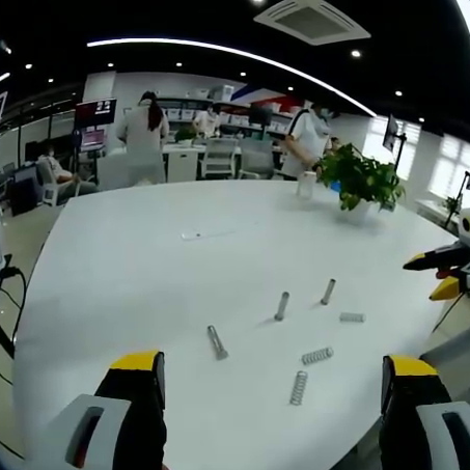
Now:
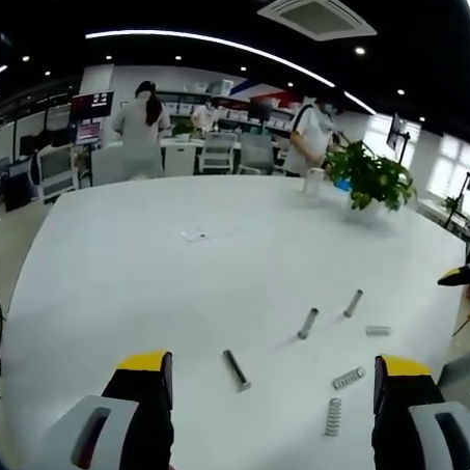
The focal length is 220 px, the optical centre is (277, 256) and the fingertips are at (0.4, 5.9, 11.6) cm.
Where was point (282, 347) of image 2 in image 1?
[260, 326]
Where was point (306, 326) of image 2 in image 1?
[281, 309]
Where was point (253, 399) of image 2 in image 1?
[230, 368]
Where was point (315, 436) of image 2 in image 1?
[281, 404]
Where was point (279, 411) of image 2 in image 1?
[251, 378]
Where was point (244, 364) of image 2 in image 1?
[224, 337]
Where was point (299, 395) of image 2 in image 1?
[270, 367]
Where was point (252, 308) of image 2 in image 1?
[236, 294]
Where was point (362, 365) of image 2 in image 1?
[332, 345]
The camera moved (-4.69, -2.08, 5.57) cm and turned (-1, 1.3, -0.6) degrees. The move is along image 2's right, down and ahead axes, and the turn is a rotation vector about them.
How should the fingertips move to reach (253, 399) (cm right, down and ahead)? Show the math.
Same point in image 1: (230, 368)
Lens distortion: too large to triangulate
Depth by eye ≈ 22.0 cm
Right of the camera ≈ -2.9 cm
Down from the camera ≈ 17.1 cm
From the fingertips = (right, down, depth) − fingertips = (-2.9, 17.1, 22.0) − (0.4, 5.9, 11.6) = (-3.3, 11.2, 10.4) cm
Would the fingertips close on that exact spot? no
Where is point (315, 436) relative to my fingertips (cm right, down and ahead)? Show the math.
Same point in image 1: (281, 404)
Lens distortion: too large to triangulate
Depth by eye ≈ 18.8 cm
Right of the camera ≈ 4.4 cm
Down from the camera ≈ 20.9 cm
From the fingertips = (right, down, depth) − fingertips = (4.4, 20.9, 18.8) − (0.4, 5.9, 11.6) = (4.0, 15.0, 7.2) cm
Would the fingertips close on that exact spot? no
